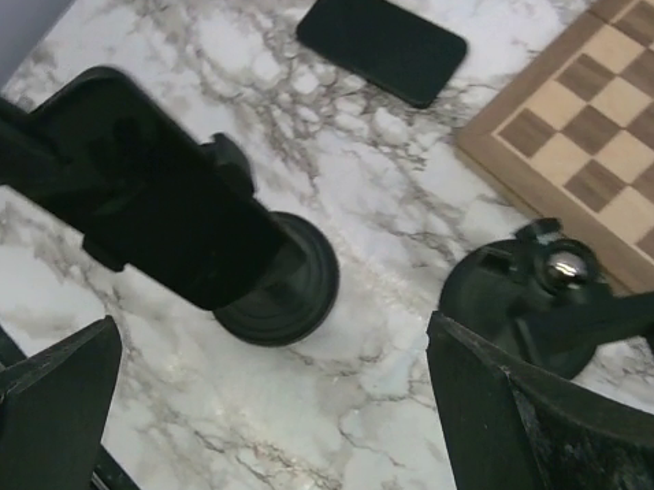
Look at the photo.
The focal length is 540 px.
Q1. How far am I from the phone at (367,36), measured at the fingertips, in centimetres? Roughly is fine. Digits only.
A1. 40

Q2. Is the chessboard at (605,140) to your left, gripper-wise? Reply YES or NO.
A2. NO

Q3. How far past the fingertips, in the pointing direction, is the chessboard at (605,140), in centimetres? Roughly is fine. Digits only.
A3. 23

